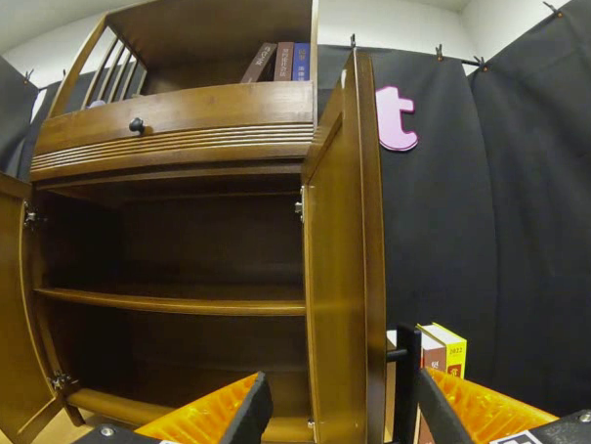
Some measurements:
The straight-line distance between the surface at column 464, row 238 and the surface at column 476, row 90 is 749 mm.
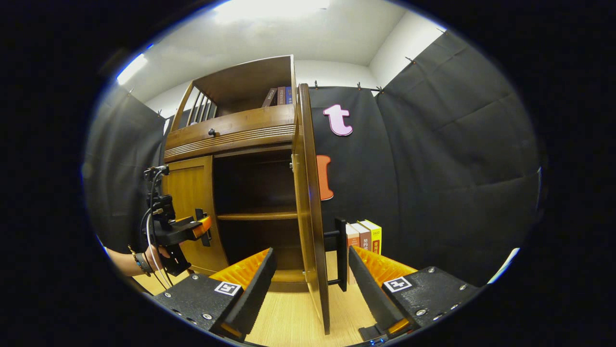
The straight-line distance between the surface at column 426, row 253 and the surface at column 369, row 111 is 1164 mm.
